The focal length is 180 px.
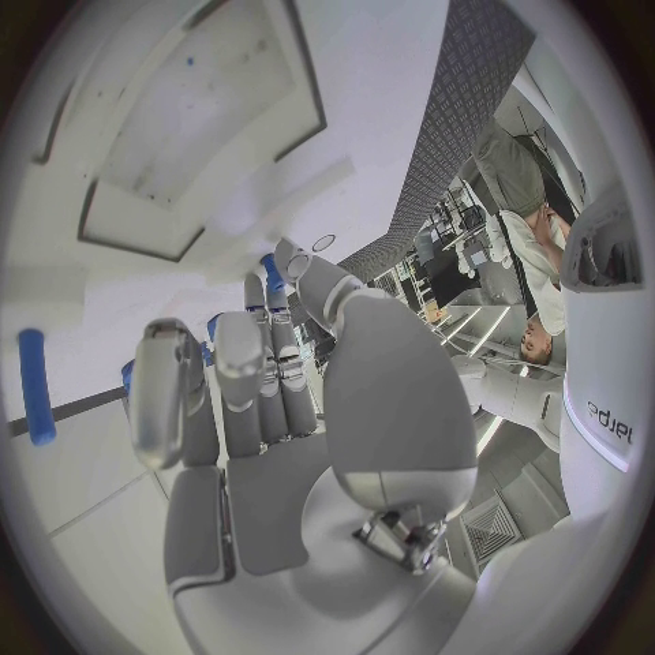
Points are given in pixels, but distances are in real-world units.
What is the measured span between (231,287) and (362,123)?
12.1 centimetres

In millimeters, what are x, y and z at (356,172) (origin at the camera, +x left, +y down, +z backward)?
(-21, -71, -91)

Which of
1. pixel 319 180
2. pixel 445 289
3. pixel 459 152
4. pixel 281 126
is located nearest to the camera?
pixel 281 126

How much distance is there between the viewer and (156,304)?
0.292ft

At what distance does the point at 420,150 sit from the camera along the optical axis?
10.1 centimetres

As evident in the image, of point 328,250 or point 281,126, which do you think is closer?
point 281,126

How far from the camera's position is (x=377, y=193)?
121mm

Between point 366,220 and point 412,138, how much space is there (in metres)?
0.081

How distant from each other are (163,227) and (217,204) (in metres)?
0.020

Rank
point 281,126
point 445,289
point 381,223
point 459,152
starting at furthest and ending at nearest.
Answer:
point 445,289
point 381,223
point 459,152
point 281,126

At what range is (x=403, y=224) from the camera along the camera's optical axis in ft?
0.778

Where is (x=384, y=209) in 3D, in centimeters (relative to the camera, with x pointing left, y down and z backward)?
(-6.0, -8.9, -15.5)

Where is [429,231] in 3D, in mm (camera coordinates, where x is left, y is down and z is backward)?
(-1294, -919, -1865)

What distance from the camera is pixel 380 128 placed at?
6.6cm

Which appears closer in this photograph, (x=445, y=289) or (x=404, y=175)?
(x=404, y=175)

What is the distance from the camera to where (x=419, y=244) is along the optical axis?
1936 millimetres

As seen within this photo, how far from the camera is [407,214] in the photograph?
20.9 cm

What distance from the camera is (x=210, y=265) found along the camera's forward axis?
0.093 metres

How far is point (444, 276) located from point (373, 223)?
3612mm

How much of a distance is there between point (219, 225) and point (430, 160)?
6.45 inches

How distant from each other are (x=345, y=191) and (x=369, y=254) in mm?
198

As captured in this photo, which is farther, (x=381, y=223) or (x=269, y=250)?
(x=381, y=223)

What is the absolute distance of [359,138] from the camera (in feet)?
0.223
